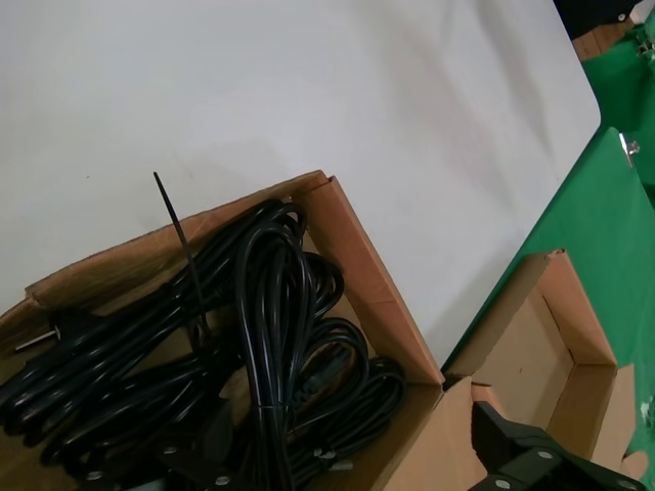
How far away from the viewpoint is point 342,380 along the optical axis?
296mm

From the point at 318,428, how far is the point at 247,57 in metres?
0.281

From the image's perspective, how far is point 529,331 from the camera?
498mm

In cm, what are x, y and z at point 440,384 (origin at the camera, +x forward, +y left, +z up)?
(30.2, -8.4, -10.3)

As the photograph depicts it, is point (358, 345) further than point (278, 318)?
Yes

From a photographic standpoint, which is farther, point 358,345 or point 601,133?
point 601,133

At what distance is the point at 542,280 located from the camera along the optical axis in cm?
51.9

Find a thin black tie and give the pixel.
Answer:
[179,230]

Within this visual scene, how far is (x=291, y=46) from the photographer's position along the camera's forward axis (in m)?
0.342

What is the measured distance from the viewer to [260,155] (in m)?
0.304

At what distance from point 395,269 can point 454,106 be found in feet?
0.776

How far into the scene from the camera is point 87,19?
0.803 feet

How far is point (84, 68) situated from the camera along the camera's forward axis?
23.9 cm

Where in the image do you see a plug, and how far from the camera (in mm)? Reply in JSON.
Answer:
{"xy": [70, 325], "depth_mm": 186}

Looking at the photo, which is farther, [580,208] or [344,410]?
[580,208]

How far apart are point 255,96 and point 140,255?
16.8 cm

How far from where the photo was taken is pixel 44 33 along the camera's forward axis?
0.229 metres

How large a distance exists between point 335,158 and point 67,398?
0.258 m

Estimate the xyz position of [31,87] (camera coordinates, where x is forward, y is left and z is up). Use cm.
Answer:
(22.1, 16.6, 9.0)
